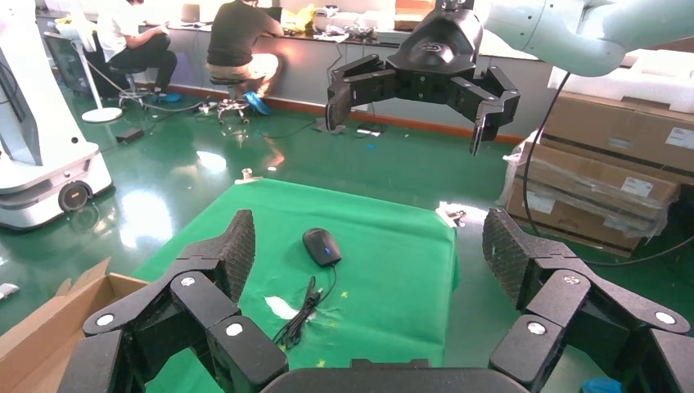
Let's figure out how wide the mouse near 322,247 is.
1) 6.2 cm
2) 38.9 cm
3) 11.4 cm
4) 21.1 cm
1
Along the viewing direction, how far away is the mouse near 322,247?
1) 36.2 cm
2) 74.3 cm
2
